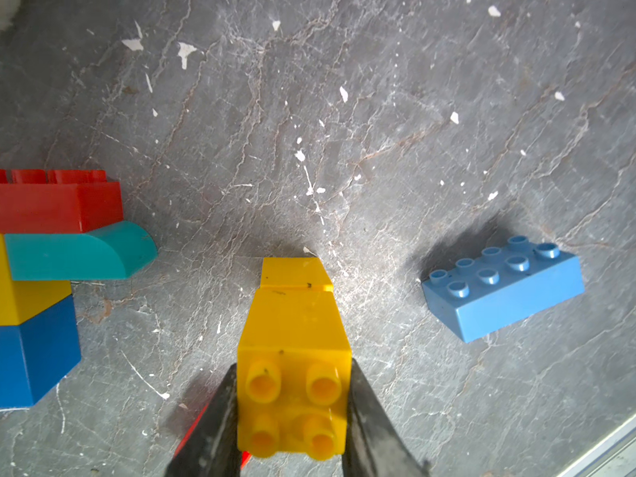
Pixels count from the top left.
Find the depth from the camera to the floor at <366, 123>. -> The floor at <366, 123> sits about 14.3 cm away.
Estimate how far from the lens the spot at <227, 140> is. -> The camera is 13.3 cm from the spot at <227, 140>.
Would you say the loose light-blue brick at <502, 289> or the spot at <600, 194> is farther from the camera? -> The farther one is the spot at <600, 194>.
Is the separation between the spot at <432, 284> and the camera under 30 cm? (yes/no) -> Yes.
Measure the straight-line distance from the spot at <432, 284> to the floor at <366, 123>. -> Looks like 9.2 cm.
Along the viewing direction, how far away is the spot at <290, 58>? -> The camera is 13.0 cm from the spot at <290, 58>.
